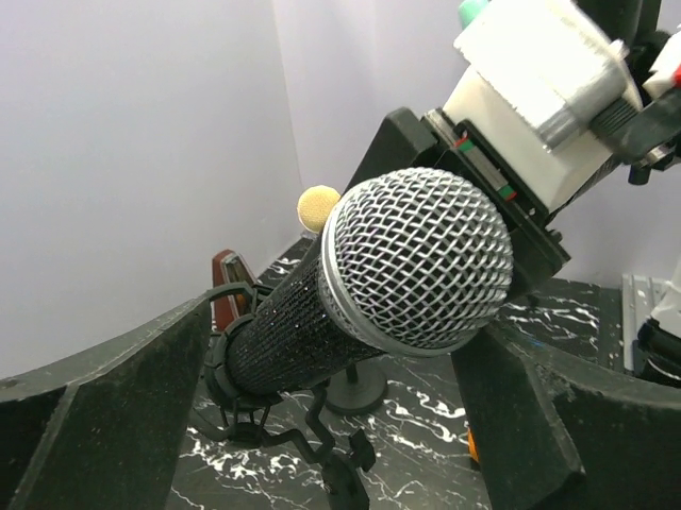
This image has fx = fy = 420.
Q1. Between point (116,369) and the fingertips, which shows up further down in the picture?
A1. Point (116,369)

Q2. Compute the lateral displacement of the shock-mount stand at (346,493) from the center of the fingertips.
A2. Right: 1.0 cm

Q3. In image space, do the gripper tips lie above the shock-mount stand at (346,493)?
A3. Yes

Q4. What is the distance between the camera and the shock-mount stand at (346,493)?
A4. 23.7 cm

